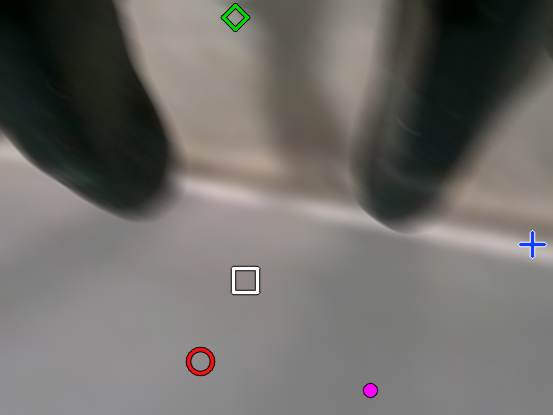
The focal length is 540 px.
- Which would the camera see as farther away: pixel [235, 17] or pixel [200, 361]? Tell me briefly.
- My answer is pixel [235, 17].
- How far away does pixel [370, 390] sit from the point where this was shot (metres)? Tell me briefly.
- 0.319 m from the camera.
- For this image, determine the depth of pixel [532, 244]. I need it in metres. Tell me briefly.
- That's 0.575 m.
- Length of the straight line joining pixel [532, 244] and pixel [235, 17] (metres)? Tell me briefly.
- Just about 0.447 m.
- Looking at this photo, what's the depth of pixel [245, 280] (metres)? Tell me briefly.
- Roughly 0.444 m from the viewpoint.
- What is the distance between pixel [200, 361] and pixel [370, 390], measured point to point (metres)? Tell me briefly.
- Approximately 0.106 m.
